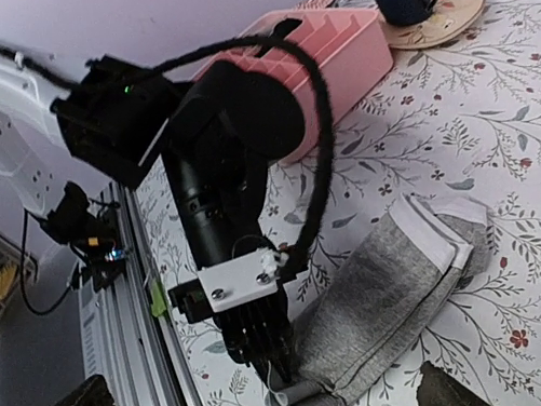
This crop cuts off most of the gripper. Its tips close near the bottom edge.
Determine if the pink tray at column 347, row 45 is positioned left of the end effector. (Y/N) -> N
